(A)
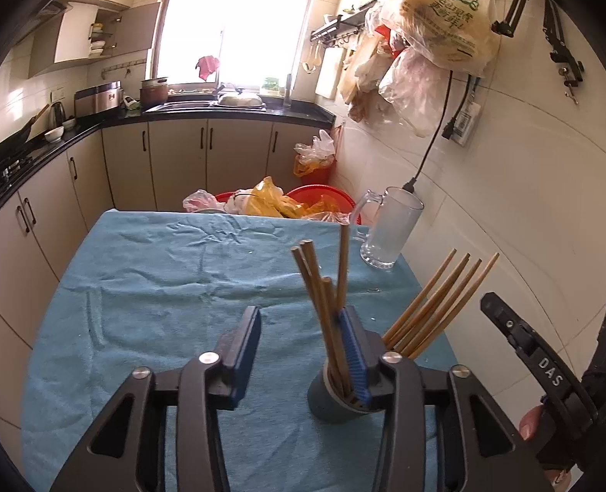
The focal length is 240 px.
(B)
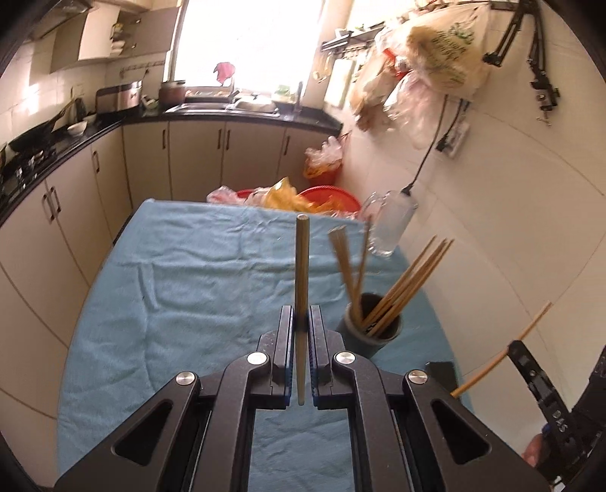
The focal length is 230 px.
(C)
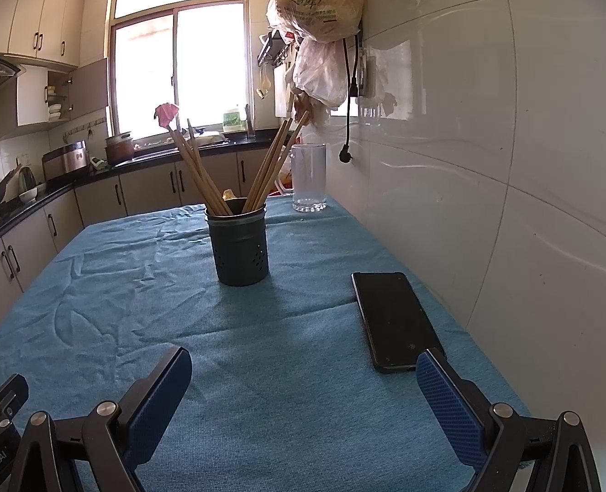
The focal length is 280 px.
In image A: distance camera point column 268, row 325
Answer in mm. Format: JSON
{"answer_mm": 319}
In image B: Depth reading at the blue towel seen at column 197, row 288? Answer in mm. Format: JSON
{"answer_mm": 374}
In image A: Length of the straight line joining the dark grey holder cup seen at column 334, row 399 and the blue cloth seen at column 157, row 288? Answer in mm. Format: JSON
{"answer_mm": 296}
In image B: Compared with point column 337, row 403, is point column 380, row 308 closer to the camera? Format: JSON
{"answer": false}
